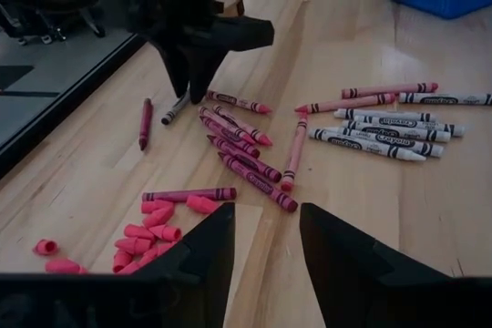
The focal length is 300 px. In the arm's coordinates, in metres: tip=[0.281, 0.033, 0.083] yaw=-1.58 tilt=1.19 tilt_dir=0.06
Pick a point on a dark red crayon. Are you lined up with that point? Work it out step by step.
Dark red crayon: pixel (289, 204)
Where the gripper would land, going straight down: (288, 313)
Error right in the image: about 0.009 m
Error up in the image: about 0.071 m
Image right, in the arm's axes = (cos(yaw), sin(yaw)) = (cos(-1.58), sin(-1.58)) = (-0.009, -1.000)
Image up, in the arm's axes = (-sin(yaw), cos(yaw)) = (1.000, -0.009)
Move = error right * image right + error up * image up = 0.009 * (-0.009, -1.000) + 0.071 * (1.000, -0.009) = (0.071, -0.010) m
New position = tip + move = (0.281, 0.033) + (0.071, -0.010) = (0.352, 0.023) m
Distance to move = sqrt(0.071^2 + (-0.010)^2) = 0.072 m
Lined up (within 0.02 m)? 0.072 >= 0.02, so no
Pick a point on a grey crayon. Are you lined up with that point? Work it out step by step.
Grey crayon: pixel (456, 130)
Where the gripper would land, going straight down: (288, 313)
Error right in the image: about 0.147 m
Error up in the image: about 0.121 m
Image right, in the arm's axes = (cos(yaw), sin(yaw)) = (cos(-1.58), sin(-1.58)) = (-0.009, -1.000)
Image up, in the arm's axes = (-sin(yaw), cos(yaw)) = (1.000, -0.009)
Move = error right * image right + error up * image up = 0.147 * (-0.009, -1.000) + 0.121 * (1.000, -0.009) = (0.120, -0.148) m
New position = tip + move = (0.281, 0.033) + (0.120, -0.148) = (0.401, -0.115) m
Distance to move = sqrt(0.120^2 + (-0.148)^2) = 0.191 m
Lined up (within 0.02 m)? 0.191 >= 0.02, so no
